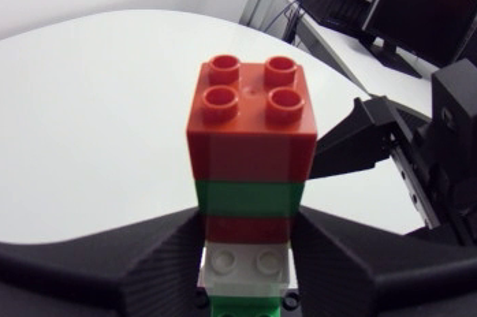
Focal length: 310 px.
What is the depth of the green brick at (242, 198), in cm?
9.2
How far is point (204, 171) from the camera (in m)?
0.083
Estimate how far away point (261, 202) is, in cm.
9.2
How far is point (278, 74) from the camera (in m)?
0.084
